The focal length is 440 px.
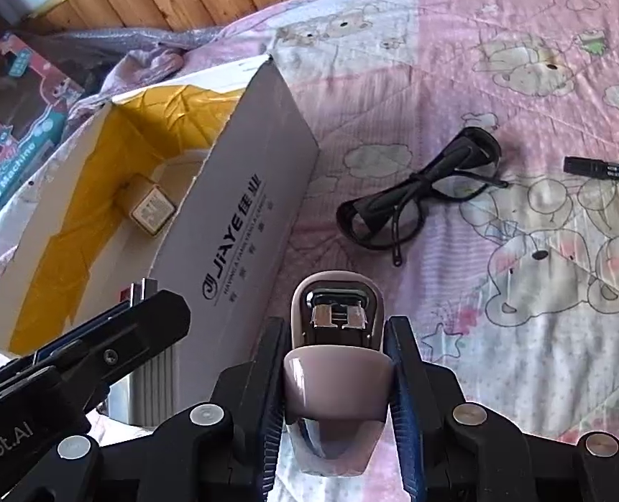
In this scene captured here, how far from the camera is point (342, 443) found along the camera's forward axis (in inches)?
4.01

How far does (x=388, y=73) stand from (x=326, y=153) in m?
0.131

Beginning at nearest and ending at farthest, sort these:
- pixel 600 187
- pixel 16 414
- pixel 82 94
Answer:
pixel 16 414 < pixel 600 187 < pixel 82 94

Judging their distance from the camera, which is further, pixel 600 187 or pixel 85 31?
pixel 85 31

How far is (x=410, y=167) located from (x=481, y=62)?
0.168 m

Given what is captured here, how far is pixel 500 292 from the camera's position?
28.9cm

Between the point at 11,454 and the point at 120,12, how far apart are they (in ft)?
2.886

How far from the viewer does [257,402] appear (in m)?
0.086

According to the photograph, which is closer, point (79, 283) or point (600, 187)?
point (600, 187)

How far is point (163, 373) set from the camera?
0.156 meters

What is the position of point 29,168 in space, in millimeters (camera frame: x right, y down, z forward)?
(-506, -138, 674)

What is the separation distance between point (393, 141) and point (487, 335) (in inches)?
8.45

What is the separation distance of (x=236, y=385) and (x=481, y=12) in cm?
56.2

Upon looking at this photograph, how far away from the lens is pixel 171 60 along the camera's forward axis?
717 millimetres

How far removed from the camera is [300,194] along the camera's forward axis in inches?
16.22

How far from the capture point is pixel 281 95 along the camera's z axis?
0.371 meters

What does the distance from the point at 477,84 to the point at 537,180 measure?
145mm

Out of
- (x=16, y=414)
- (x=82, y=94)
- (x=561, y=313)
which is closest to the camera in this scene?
(x=16, y=414)

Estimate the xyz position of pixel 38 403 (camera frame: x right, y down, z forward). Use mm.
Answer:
(-64, 37, 87)

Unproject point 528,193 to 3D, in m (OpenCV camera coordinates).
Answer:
(0.175, -0.044, 0.322)

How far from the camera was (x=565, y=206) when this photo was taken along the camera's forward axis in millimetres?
299

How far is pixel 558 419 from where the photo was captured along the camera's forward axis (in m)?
0.226

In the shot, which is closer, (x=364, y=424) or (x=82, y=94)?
(x=364, y=424)
